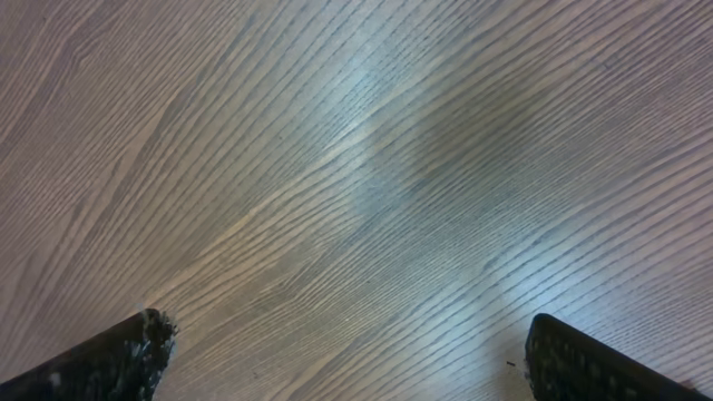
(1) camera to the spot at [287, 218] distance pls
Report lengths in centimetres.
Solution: Looking through the camera, the spot at [287, 218] is about 33.5 cm away.
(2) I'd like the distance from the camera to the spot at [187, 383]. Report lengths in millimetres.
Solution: Looking through the camera, the spot at [187, 383] is about 417 mm away.
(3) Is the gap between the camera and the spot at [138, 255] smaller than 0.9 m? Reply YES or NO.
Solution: YES
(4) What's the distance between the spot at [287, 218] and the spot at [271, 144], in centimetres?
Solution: The vector from the spot at [287, 218] to the spot at [271, 144] has a length of 7.0 cm.
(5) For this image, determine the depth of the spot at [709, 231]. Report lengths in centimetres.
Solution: In this image, the depth of the spot at [709, 231] is roughly 27.9 cm.
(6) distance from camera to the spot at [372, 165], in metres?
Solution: Seen from the camera, the spot at [372, 165] lies at a depth of 0.308 m.
